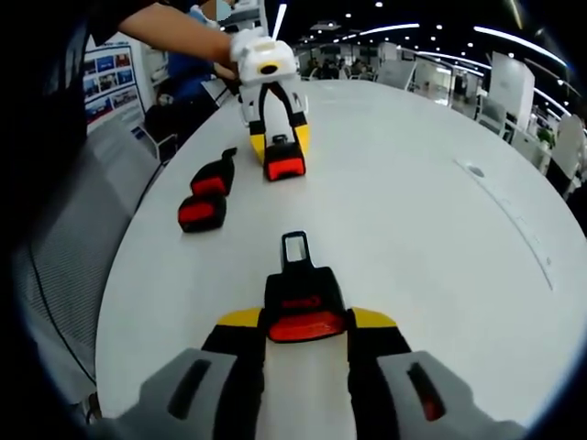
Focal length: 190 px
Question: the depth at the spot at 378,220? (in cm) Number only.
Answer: 18.5

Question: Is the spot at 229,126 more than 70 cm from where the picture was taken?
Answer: no

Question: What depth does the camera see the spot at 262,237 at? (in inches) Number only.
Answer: 7.3

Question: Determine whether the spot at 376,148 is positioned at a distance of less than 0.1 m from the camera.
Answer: no

